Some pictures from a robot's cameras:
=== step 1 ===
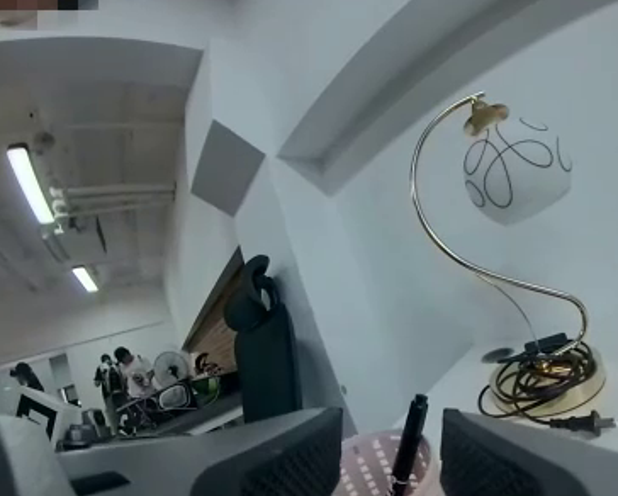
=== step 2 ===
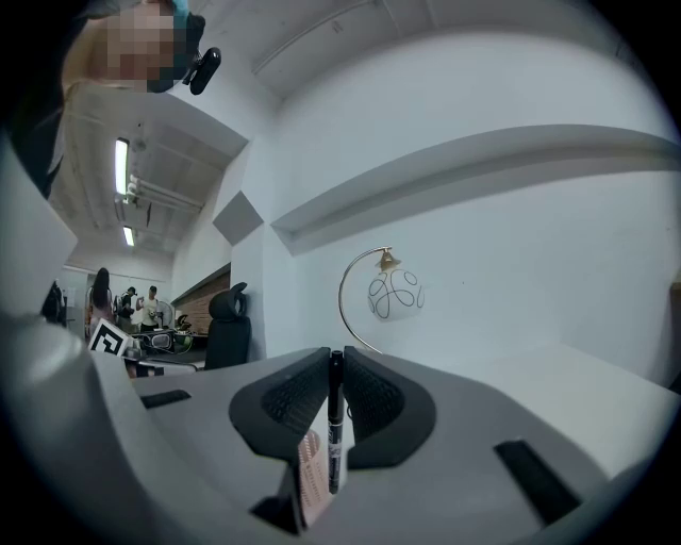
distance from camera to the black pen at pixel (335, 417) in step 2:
0.10 m.
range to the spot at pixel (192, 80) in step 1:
1.18 m.
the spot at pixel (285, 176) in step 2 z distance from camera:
0.81 m.
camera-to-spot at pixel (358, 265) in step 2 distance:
0.69 m.
